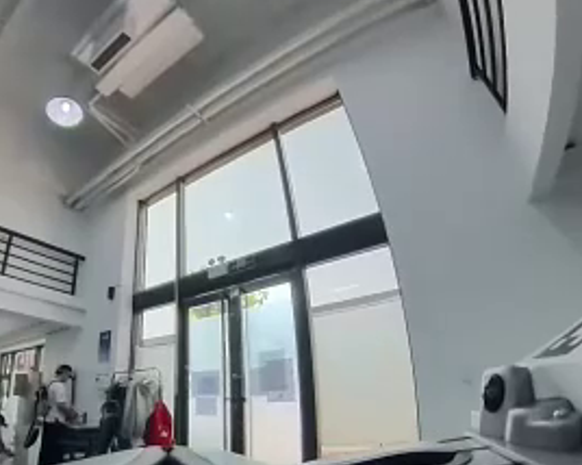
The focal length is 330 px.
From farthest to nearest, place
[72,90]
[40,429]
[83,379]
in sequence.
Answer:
[72,90]
[83,379]
[40,429]

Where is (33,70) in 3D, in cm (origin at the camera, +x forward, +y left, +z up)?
(387.0, 364.7, 274.9)

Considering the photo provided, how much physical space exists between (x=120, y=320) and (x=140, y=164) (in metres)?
2.370

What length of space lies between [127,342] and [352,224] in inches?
124.77

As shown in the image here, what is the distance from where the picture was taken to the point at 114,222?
15.396 ft

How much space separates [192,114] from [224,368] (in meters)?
3.235

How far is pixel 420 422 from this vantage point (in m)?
2.343

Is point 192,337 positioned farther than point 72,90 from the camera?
No

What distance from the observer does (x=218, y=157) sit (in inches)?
178.67

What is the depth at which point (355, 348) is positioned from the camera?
2.952 metres

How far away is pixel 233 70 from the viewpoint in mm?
4396

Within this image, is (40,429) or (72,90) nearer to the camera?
(40,429)

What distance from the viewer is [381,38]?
386.2 cm

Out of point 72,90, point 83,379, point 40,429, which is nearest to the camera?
point 40,429

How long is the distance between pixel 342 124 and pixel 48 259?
4.600m

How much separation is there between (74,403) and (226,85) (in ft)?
15.942

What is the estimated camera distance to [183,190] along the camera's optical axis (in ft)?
15.384

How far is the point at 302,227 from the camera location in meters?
3.634

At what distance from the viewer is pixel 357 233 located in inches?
130.73

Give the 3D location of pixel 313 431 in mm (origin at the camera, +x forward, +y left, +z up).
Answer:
(2709, -306, -1736)

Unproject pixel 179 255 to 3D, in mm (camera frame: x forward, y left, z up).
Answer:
(4184, 1452, -281)

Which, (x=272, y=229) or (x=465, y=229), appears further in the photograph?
(x=272, y=229)

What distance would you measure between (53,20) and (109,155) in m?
2.465
